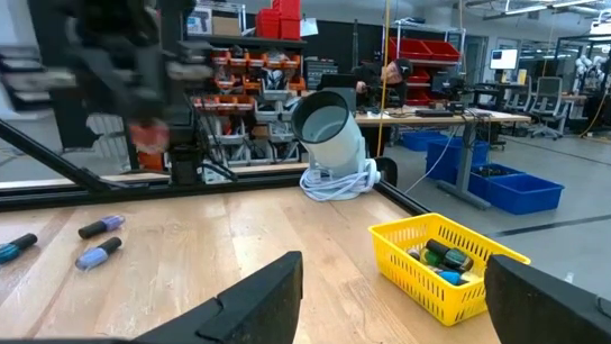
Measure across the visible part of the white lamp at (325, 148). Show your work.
True size ~ 19.8 cm
Endpoints: (303, 100), (349, 198)
Apparent size = sqrt((349 - 303)**2 + (198 - 100)**2) = 108 px
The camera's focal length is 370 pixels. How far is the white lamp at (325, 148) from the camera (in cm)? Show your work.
Depth = focal length * true size / apparent size = 370 * 19.8 / 108 = 67.8 cm
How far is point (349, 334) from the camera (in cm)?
34.6
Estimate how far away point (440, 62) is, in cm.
463.3
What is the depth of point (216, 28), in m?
2.085
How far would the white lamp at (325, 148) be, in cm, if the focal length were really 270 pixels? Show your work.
Depth = focal length * true size / apparent size = 270 * 19.8 / 108 = 49.5 cm
